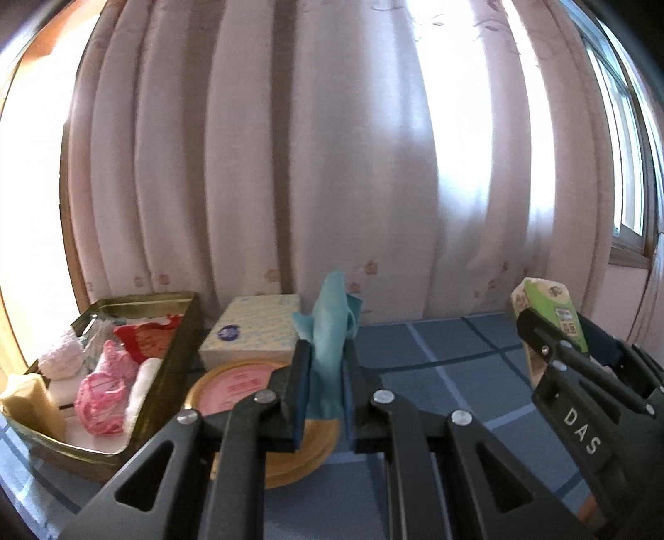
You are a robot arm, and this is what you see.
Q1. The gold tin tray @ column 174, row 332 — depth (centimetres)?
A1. Roughly 22.7 centimetres.

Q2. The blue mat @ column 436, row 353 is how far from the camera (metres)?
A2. Roughly 0.285 metres.

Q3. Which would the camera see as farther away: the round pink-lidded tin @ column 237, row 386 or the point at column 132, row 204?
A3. The point at column 132, row 204.

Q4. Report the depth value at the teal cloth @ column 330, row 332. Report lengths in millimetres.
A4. Roughly 112 millimetres.

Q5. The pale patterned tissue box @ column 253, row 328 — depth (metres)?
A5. Roughly 0.240 metres.

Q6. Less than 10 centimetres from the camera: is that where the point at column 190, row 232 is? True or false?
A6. False.

